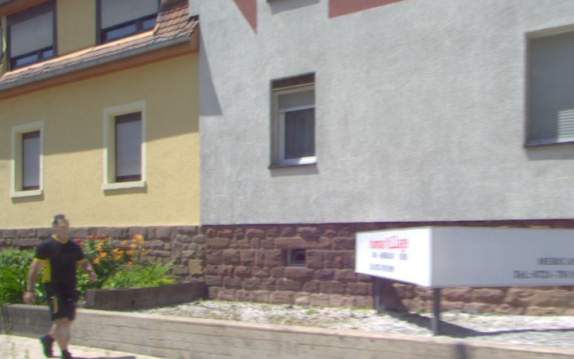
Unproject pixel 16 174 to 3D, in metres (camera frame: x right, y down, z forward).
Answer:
(-6.70, -0.07, 14.66)

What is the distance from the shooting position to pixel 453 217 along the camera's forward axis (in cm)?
772

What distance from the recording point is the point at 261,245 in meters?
9.81

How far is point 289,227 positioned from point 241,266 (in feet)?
4.20

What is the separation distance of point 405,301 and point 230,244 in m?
3.59

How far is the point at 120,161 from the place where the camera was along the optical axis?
1261 cm

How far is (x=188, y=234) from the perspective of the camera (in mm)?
10894

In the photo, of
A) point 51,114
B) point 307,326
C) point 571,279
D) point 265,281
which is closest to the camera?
point 571,279

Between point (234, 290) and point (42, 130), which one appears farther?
point (42, 130)

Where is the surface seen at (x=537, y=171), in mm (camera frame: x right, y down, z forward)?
(3300, -112, 7082)

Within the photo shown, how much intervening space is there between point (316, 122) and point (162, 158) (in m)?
3.79

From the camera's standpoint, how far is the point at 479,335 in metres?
5.57

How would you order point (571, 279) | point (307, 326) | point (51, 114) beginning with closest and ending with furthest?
point (571, 279), point (307, 326), point (51, 114)

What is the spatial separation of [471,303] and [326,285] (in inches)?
95.6

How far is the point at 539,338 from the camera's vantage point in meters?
5.26

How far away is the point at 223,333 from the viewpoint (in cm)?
641

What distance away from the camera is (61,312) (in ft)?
22.4

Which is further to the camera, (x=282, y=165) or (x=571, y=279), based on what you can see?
(x=282, y=165)

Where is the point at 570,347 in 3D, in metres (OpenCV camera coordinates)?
(2.70, 1.53, 4.91)

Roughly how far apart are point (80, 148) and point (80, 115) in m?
0.73

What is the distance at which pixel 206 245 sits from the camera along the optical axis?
10.6 metres

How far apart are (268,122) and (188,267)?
3184 millimetres

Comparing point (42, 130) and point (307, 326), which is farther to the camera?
point (42, 130)
